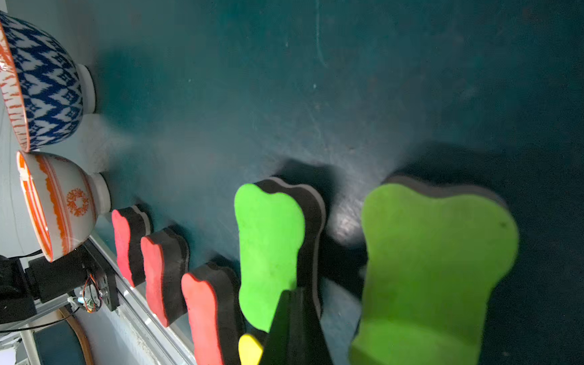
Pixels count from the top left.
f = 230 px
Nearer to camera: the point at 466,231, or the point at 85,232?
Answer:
The point at 466,231.
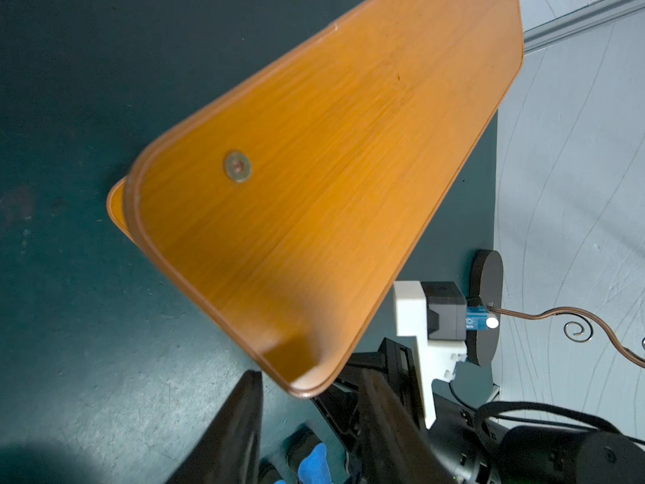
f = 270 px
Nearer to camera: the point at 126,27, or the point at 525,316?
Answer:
The point at 126,27.
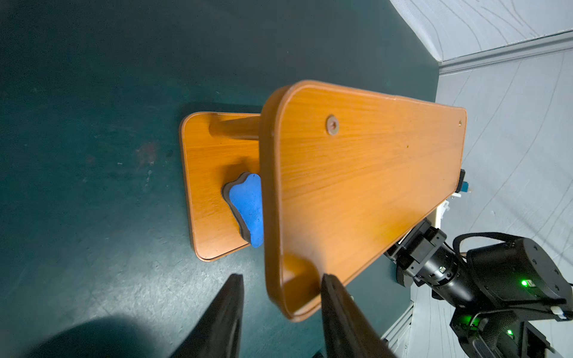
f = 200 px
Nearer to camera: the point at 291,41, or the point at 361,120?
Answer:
The point at 361,120.
